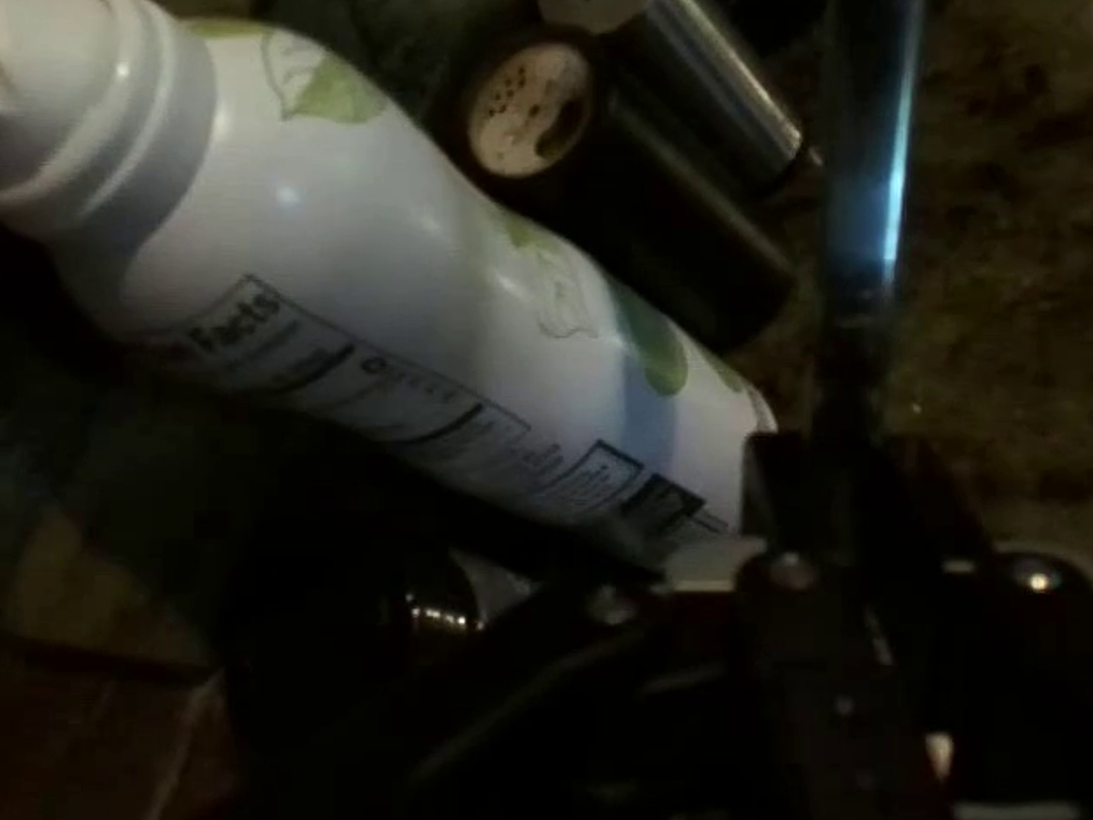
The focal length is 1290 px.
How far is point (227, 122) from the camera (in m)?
0.163
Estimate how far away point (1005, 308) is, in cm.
29.2
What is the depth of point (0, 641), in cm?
20.4
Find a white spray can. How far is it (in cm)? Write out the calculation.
Location: (278, 245)
Opposite edges: (248, 396), (376, 89)
Size in pixels = √((376 - 248)² + (396 - 89)²) = 333 px
True size ≈ 4.7 cm
Depth = focal length · true size / size in pixels = 1290 · 4.7 / 333 = 18.2 cm
